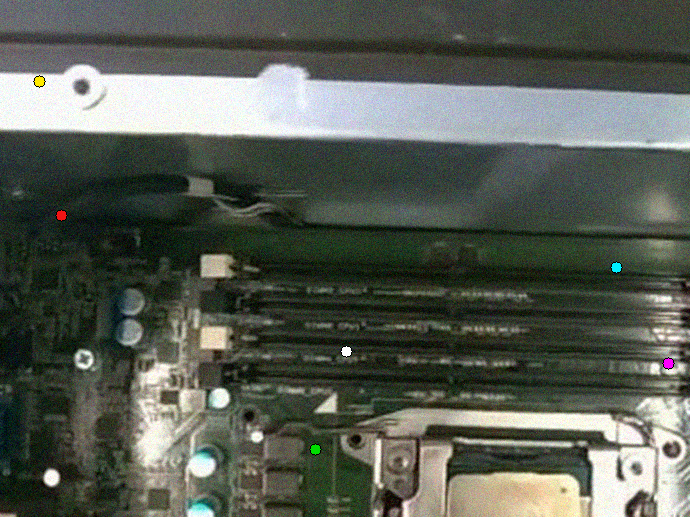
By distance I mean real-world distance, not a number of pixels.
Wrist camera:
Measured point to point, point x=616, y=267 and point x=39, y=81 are 19 cm apart.
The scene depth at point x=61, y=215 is 21 cm.
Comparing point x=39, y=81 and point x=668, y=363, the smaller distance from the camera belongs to point x=39, y=81.
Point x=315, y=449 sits 23 cm from the camera.
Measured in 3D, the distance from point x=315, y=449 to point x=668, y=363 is 11 cm.
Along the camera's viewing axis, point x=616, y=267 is 24 cm out.
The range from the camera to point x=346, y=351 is 24 cm.
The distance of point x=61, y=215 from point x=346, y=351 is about 9 cm.
